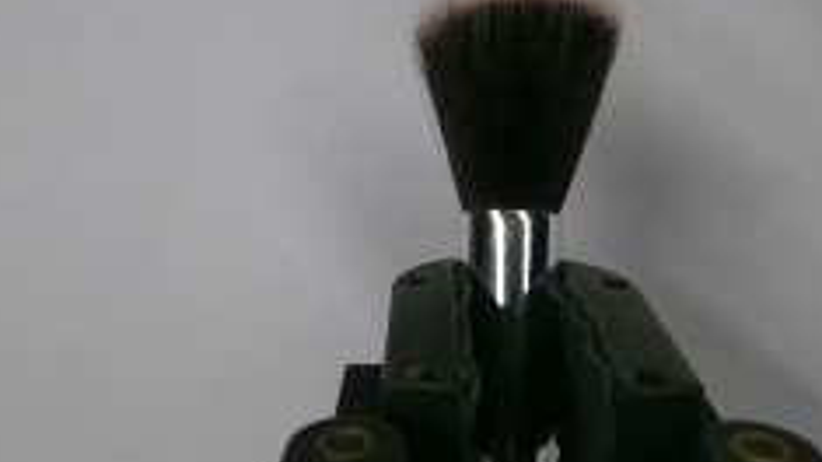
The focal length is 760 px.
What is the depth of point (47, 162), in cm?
16.7
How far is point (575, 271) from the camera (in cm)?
9.0
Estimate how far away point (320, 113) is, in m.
0.160
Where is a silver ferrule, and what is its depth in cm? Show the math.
Pixel: (512, 236)
Endpoints: (514, 211), (514, 302)
Size in pixels = 302 - 211 = 91 px
Physical size ≈ 1.0 cm
Distance = focal length · physical size / size in pixels = 760 · 1.0 / 91 = 8.4 cm
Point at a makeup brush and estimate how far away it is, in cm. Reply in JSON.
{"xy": [519, 33], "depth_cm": 7.8}
